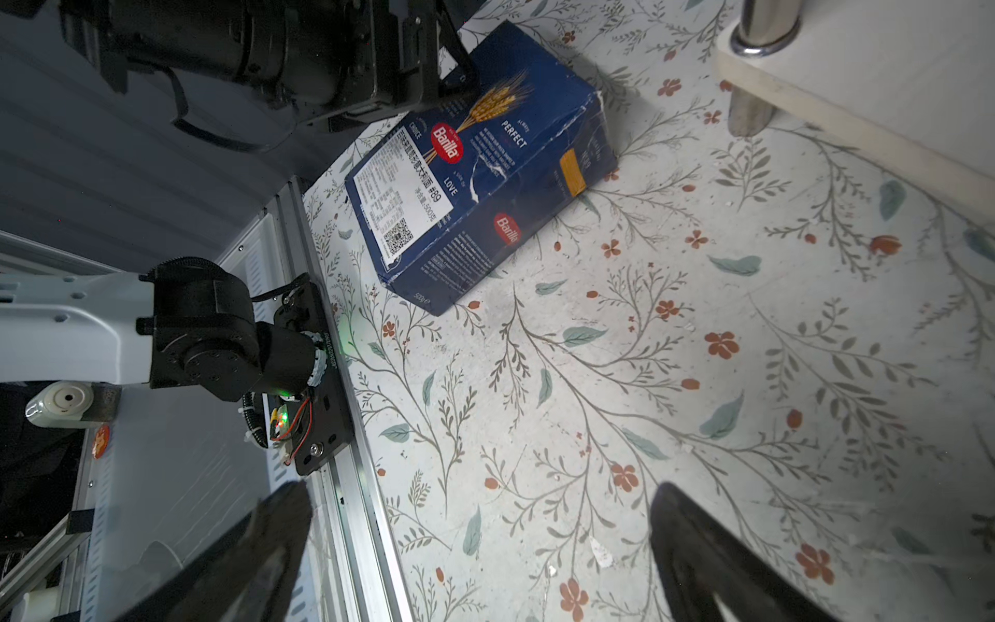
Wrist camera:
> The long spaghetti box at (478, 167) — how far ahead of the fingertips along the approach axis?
Estimated 20.5 cm.
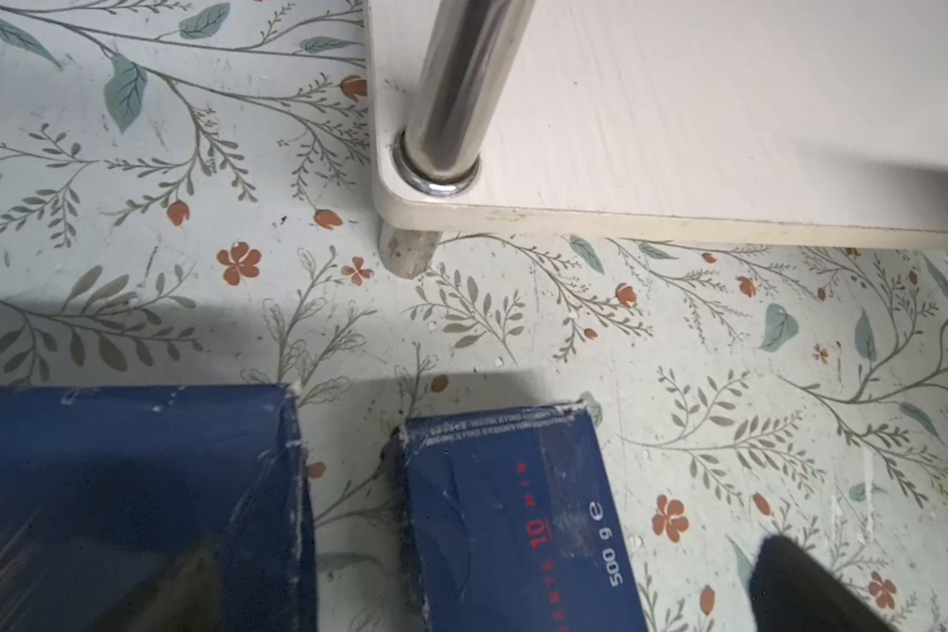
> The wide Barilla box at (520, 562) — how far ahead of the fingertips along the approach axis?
Estimated 4.6 cm.
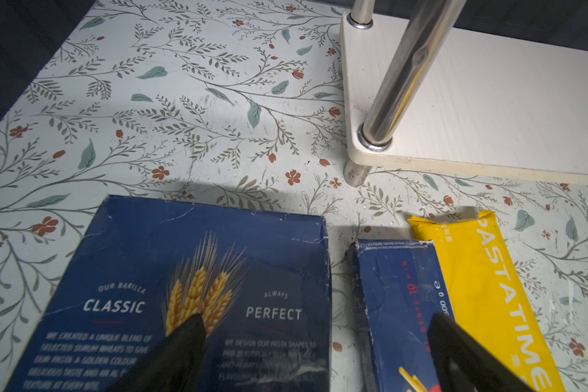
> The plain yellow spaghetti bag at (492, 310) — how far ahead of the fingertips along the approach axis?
Estimated 6.5 cm.
